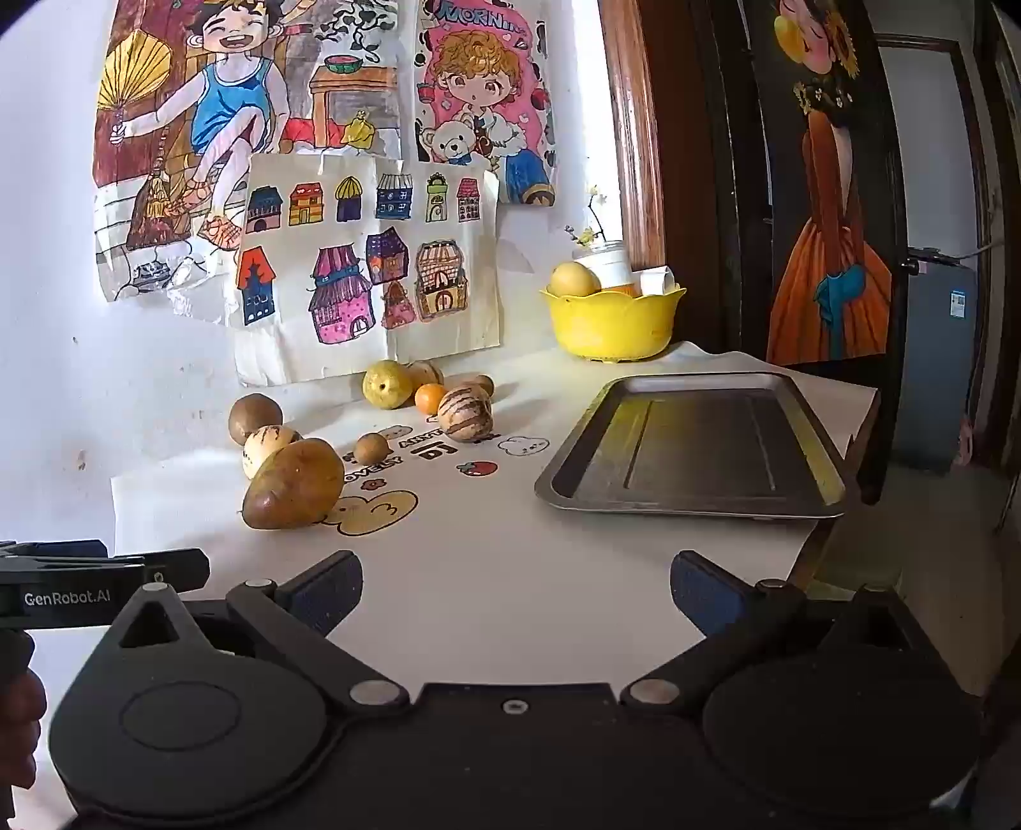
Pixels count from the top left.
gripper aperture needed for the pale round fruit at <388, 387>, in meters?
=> 0.054 m
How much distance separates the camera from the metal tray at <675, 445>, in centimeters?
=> 36.5 cm
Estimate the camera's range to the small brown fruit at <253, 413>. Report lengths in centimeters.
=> 41.2 cm
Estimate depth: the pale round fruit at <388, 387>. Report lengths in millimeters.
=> 488 mm
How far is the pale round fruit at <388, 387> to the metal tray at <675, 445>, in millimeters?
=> 294 mm
